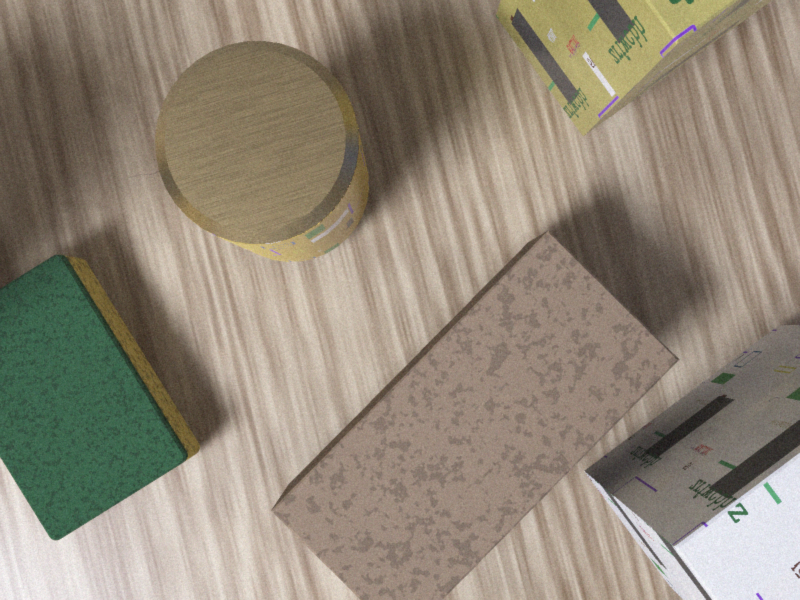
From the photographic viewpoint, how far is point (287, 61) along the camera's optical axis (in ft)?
1.147

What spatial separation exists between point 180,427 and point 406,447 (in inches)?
4.17

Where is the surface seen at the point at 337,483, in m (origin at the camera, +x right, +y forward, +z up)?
(-0.023, 0.404, -0.068)

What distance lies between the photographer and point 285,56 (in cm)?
35.0

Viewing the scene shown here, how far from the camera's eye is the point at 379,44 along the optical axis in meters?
0.472

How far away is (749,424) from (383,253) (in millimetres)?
172

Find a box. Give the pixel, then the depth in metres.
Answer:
(474,429), 0.405 metres

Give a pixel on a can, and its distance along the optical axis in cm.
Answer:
[264,151], 34.9 cm

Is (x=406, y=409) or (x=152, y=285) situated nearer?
(x=406, y=409)

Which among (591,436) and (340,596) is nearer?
(591,436)

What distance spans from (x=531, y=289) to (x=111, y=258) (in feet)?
0.609

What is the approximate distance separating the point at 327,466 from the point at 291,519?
0.024 metres

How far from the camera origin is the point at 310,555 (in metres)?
0.469

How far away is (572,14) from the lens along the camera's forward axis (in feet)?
1.239

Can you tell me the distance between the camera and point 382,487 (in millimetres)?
404

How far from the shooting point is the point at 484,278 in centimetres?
47.1

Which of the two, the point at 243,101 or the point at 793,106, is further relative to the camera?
the point at 793,106

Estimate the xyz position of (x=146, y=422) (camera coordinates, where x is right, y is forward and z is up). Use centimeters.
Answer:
(-10.1, 43.6, -4.9)

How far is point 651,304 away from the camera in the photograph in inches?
18.53
